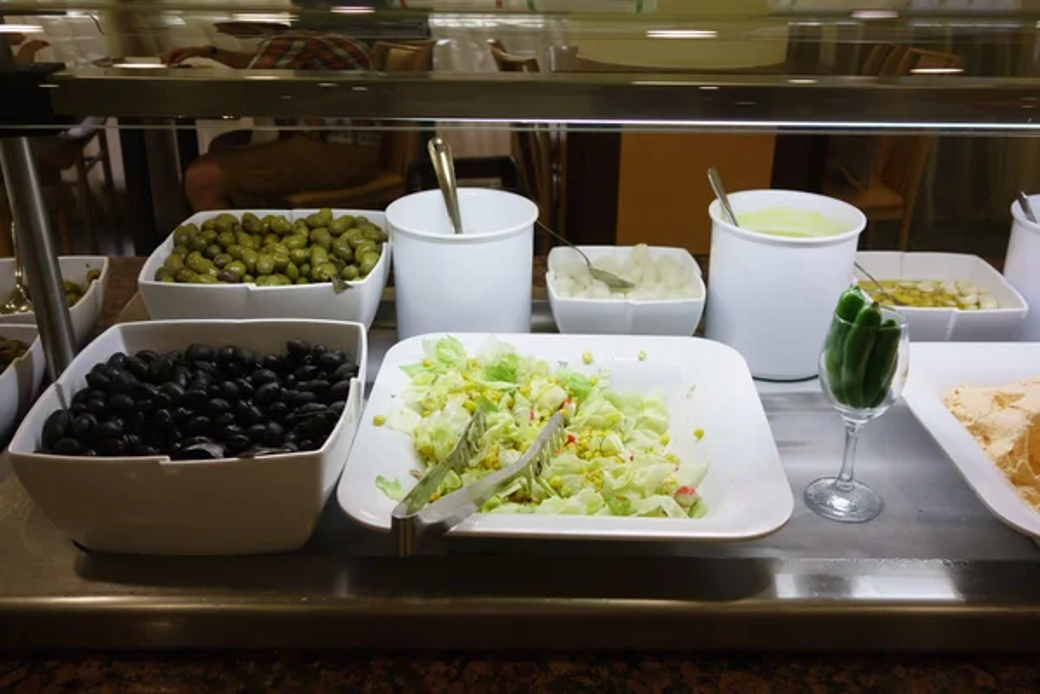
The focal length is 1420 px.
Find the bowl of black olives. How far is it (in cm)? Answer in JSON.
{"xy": [195, 434], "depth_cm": 113.7}
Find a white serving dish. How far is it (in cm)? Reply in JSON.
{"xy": [689, 406], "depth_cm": 131.3}
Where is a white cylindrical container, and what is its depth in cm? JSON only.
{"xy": [779, 283], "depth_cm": 134.4}
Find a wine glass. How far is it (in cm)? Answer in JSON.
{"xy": [858, 405], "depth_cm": 116.9}
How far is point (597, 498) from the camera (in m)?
1.152
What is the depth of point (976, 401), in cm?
128.0
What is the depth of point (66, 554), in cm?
114.3
